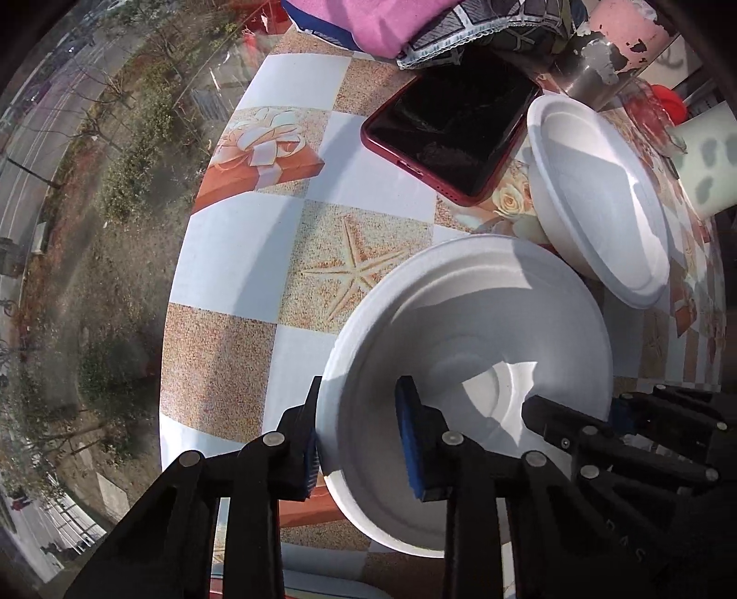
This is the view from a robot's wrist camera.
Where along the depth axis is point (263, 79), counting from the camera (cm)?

13.1 centimeters

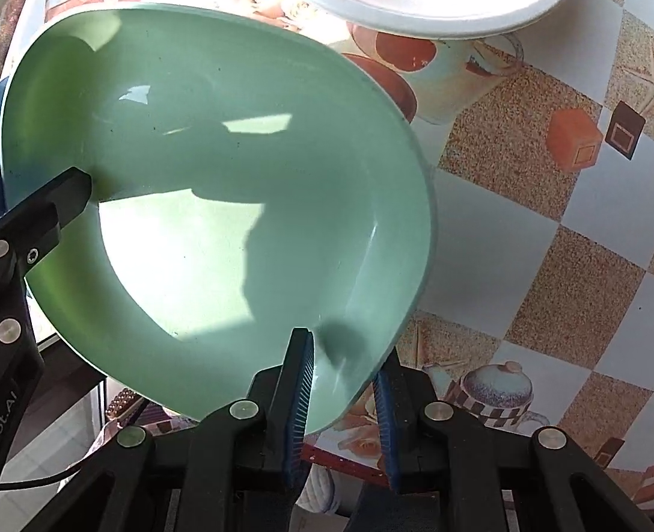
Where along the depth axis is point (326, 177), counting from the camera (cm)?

11.8 centimeters

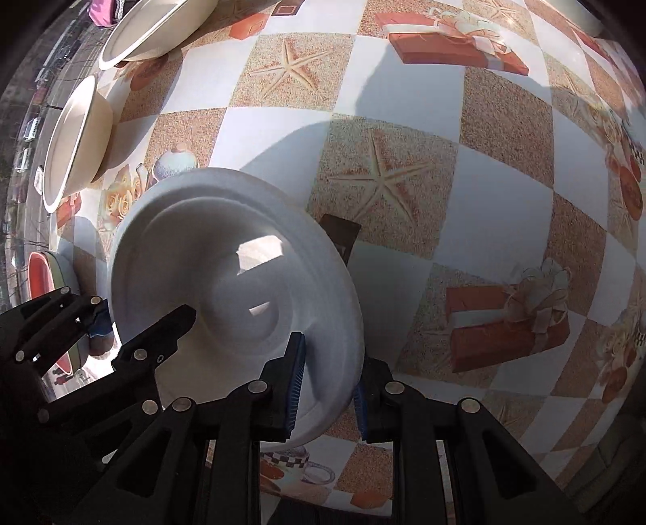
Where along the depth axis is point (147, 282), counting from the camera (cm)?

11.3 centimeters

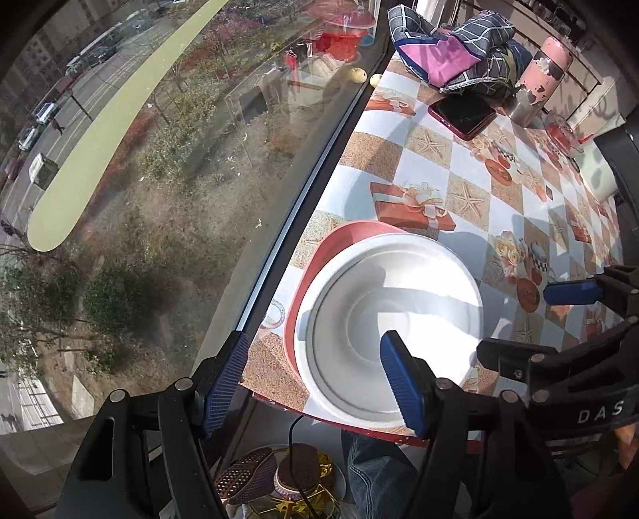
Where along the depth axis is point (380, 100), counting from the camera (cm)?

26.7 centimeters

